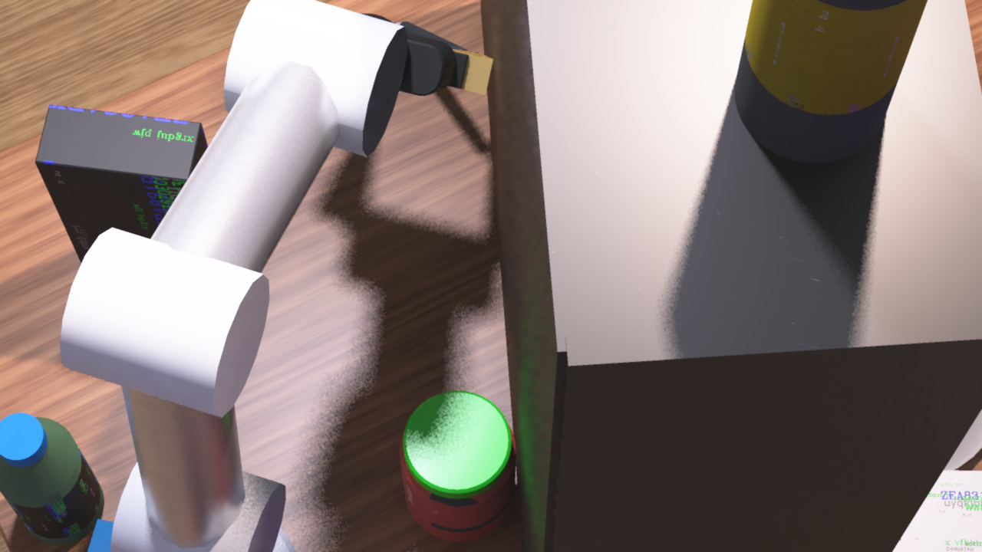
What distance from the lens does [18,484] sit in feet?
4.200

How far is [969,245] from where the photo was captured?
794 millimetres

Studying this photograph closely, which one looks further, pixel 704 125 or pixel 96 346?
pixel 96 346

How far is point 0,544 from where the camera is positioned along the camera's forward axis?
228.0 cm

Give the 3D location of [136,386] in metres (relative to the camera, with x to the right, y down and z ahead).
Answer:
(-0.171, 0.053, 1.011)

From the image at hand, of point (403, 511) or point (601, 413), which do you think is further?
point (403, 511)

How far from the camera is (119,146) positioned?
1.273 metres

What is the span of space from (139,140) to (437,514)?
0.979ft

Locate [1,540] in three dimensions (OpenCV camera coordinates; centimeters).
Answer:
(-53.3, 28.9, 228.1)

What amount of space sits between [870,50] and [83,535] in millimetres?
800

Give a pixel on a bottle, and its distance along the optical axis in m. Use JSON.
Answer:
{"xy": [47, 479], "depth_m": 1.283}

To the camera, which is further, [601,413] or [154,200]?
[154,200]

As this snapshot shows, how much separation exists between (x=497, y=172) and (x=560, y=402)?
0.567 meters

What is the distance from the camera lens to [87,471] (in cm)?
133.1

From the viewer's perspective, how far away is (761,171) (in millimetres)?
807

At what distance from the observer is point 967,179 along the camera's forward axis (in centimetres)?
80.5

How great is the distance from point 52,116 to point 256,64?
22.6cm

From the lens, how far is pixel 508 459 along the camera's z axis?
1.295 metres
